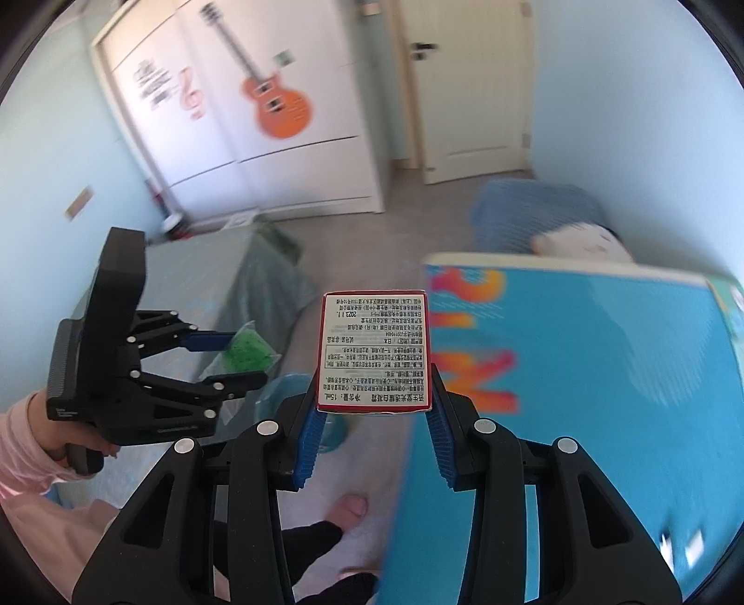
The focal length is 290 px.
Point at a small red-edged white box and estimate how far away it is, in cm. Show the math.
Pixel: (373, 352)
Edge pixels: (374, 291), (374, 413)
Apparent span = 413 - 291 = 122 px
Actual span: about 4.4 cm
Depth = focal length * actual span / apparent span = 290 * 4.4 / 122 = 10.5 cm
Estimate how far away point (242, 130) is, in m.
1.310
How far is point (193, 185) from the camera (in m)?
1.654
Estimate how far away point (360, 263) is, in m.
1.436
